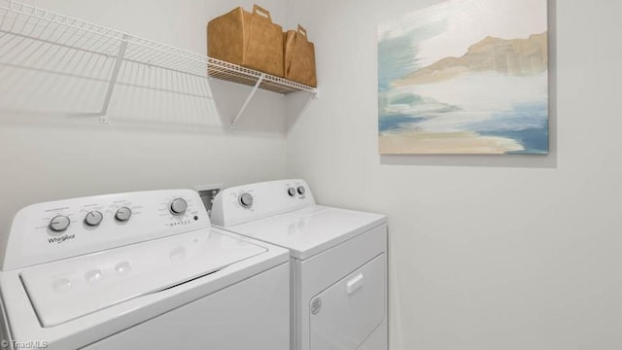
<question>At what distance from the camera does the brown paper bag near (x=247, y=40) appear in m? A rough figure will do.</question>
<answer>1.4 metres.</answer>
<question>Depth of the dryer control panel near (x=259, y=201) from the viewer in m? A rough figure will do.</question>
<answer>1.5 metres.</answer>
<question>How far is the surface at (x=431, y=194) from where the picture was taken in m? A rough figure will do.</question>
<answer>1.4 metres.</answer>
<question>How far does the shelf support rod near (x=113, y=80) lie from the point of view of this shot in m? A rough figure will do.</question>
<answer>1.2 metres.</answer>
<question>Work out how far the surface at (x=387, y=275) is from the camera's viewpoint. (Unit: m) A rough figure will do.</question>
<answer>1.5 metres.</answer>
